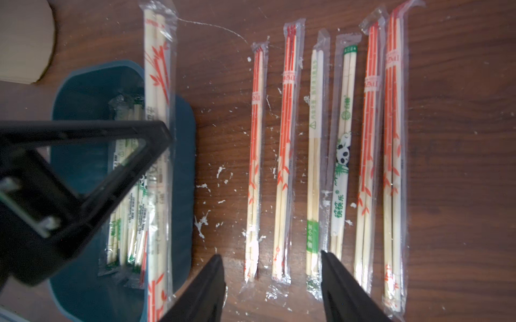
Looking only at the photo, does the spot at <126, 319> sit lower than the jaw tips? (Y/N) Y
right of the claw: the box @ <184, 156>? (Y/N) N
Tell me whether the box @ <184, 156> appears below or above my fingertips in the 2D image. above
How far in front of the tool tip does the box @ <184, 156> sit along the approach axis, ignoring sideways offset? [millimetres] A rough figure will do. 125
